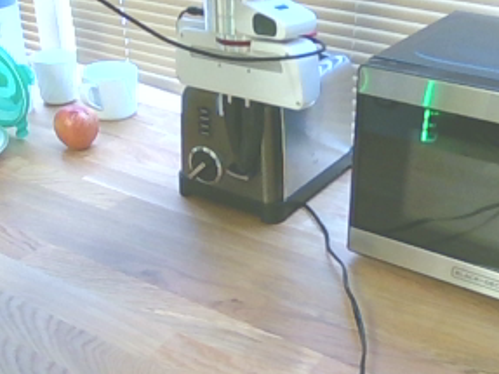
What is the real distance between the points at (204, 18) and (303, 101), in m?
0.174
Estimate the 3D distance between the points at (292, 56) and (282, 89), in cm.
4.6
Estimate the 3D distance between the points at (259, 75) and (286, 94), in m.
0.041
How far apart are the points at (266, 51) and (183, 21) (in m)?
0.146
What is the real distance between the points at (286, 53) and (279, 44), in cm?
1.2
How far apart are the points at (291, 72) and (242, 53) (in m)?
0.073
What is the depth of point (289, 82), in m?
0.765
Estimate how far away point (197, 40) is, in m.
0.828
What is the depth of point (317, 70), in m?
0.765
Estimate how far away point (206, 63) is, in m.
0.833
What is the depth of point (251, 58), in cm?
79.0
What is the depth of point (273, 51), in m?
0.759
